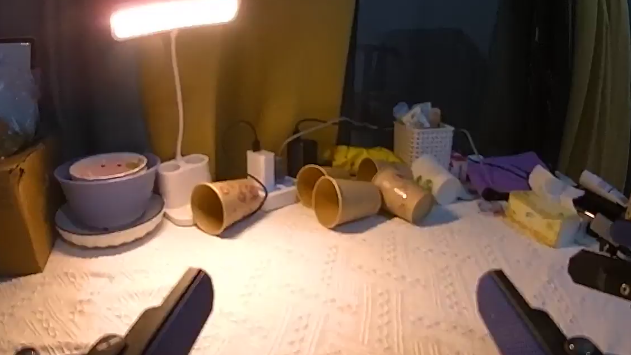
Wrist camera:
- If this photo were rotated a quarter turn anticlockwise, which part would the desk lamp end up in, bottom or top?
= bottom
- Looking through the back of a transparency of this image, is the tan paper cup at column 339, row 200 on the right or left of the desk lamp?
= left
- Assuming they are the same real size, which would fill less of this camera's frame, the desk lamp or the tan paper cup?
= the tan paper cup
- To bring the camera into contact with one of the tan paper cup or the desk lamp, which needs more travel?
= the tan paper cup
